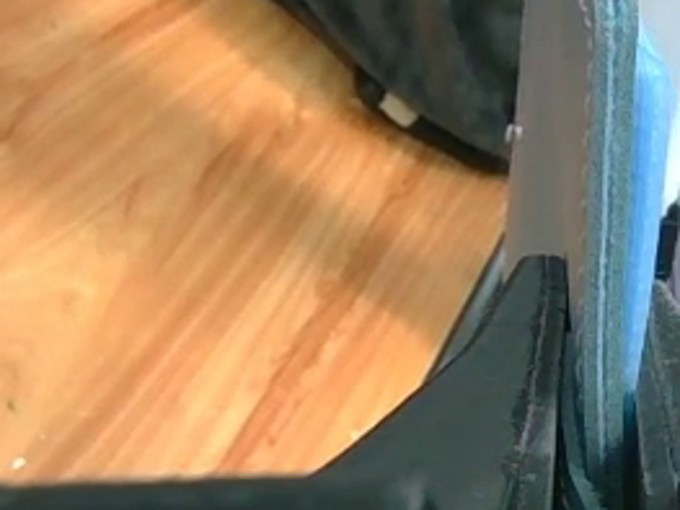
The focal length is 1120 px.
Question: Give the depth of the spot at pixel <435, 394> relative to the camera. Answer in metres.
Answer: About 0.100 metres

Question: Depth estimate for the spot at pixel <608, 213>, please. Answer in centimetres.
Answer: About 10.1 centimetres

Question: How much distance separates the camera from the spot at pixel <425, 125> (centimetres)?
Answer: About 75.6 centimetres

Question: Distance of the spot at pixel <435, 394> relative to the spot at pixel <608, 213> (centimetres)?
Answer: About 2.3 centimetres

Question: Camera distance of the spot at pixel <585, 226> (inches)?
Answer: About 4.2 inches

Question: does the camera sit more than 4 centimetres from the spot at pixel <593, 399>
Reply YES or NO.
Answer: YES

